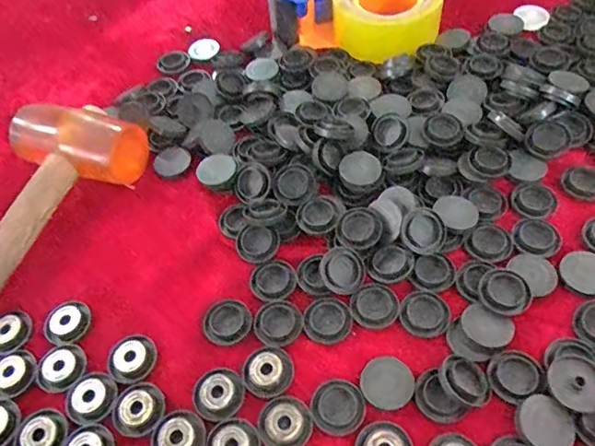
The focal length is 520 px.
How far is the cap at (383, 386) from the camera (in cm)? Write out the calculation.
Endpoints: (359, 383), (415, 383)
Actual span: about 3.5 cm
Span in the image = 415 - 359 = 56 px
Distance = focal length * actual span / span in the image = 520 * 3.5 / 56 = 32.5 cm
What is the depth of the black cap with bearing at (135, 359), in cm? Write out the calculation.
Endpoints: (108, 359), (157, 359)
Actual span: about 3.3 cm
Span in the image = 157 - 108 = 49 px
Distance = focal length * actual span / span in the image = 520 * 3.3 / 49 = 35.0 cm
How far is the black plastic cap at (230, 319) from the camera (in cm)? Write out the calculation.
Endpoints: (202, 322), (252, 322)
Actual span: about 3.5 cm
Span in the image = 252 - 202 = 50 px
Distance = focal length * actual span / span in the image = 520 * 3.5 / 50 = 36.4 cm
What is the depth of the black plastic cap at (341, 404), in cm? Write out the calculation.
Endpoints: (337, 379), (337, 436)
Actual span: about 3.5 cm
Span in the image = 436 - 379 = 57 px
Distance = focal length * actual span / span in the image = 520 * 3.5 / 57 = 31.9 cm
